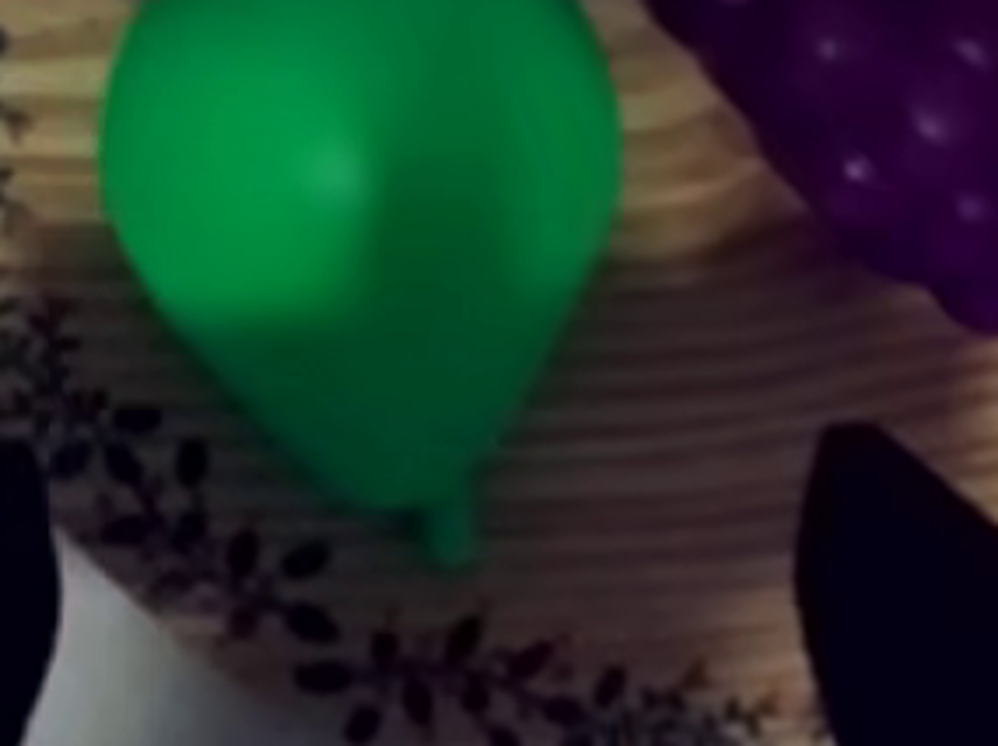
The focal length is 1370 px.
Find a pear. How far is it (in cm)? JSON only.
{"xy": [369, 197], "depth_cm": 14.4}
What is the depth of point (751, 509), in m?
0.199
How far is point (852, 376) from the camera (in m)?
0.202
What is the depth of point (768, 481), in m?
0.200
